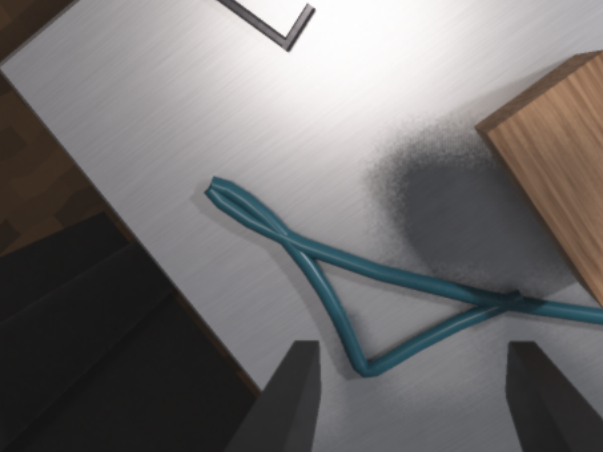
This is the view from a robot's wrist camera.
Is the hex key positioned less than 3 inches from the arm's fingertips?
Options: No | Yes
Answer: No
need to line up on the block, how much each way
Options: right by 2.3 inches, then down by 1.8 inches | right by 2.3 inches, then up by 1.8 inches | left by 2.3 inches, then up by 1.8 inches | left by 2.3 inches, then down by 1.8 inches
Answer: right by 2.3 inches, then up by 1.8 inches
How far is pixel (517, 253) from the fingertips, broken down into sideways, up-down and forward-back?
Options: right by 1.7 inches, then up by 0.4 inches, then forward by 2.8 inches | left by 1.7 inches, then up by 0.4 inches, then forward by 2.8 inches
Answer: right by 1.7 inches, then up by 0.4 inches, then forward by 2.8 inches
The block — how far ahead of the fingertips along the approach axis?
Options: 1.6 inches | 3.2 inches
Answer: 1.6 inches
